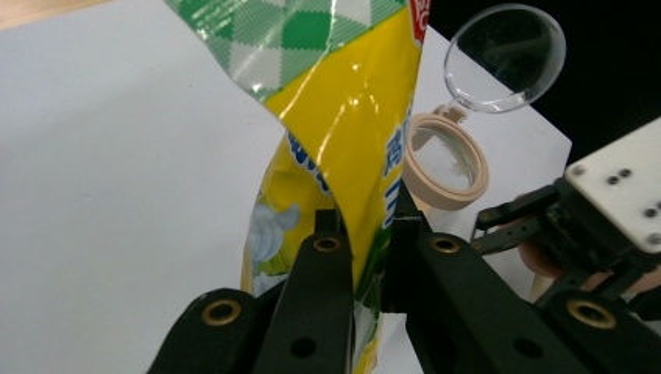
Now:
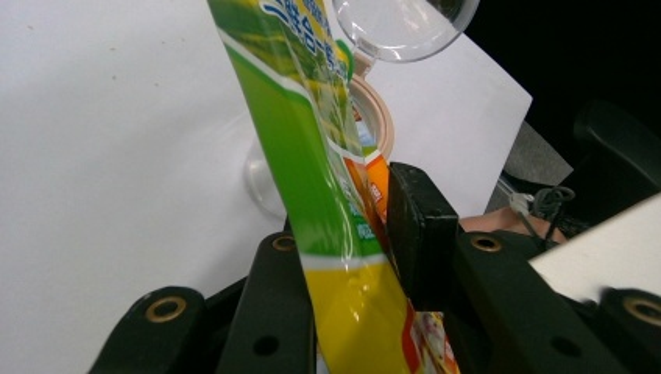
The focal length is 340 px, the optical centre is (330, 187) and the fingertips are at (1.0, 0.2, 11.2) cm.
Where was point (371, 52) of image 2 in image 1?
[469, 105]
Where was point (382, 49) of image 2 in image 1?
[479, 104]
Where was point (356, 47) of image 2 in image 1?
[455, 101]
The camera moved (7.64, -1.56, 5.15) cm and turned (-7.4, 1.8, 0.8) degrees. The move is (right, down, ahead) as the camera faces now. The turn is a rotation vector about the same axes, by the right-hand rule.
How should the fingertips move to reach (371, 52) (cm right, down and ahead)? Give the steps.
In image 1: (469, 105)
Lens distortion: small
Without the rotation = (469, 105) rotated by (7.4, -1.8, -0.8) degrees = (461, 56)
Disparity in x = 461 - 371 = 90 px
Pixels from centre = 461 - 330 = 131 px
Depth = (focal length × move right - pixels from centre × move ahead) / disparity = (340 × 7.64 - 131 × 5.15) / 90 = (2597.6 - 674.65) / 90 = 1922.95 / 90 = 21.4 cm
Right of the camera = (x - centre x) × depth / focal length = (371 - 330) × 21.4 / 340 = 2.6 cm
Down from the camera = (y - centre y) × depth / focal length = (52 - 187) × 21.4 / 340 = -8.5 cm
From the fingertips = (right, down, depth) - fingertips = (2.6, -8.5, 21.4) - (1.0, 0.2, 11.2) = (1.6, -8.7, 10.2) cm
Would the fingertips close on that exact spot? no
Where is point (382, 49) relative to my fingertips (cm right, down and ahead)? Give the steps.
In image 1: (479, 104)
Lens distortion: small
Without the rotation = (479, 104) rotated by (7.4, -1.8, -0.8) degrees = (471, 55)
Disparity in x = 471 - 382 = 89 px
Pixels from centre = 471 - 330 = 141 px
Depth = (focal length × move right - pixels from centre × move ahead) / disparity = (340 × 7.64 - 141 × 5.15) / 89 = (2597.6 - 726.15) / 89 = 1871.45 / 89 = 21.0 cm
Right of the camera = (x - centre x) × depth / focal length = (382 - 330) × 21.0 / 340 = 3.2 cm
Down from the camera = (y - centre y) × depth / focal length = (49 - 187) × 21.0 / 340 = -8.5 cm
From the fingertips = (right, down, depth) - fingertips = (3.2, -8.5, 21.0) - (1.0, 0.2, 11.2) = (2.2, -8.7, 9.8) cm
Would the fingertips close on that exact spot? no
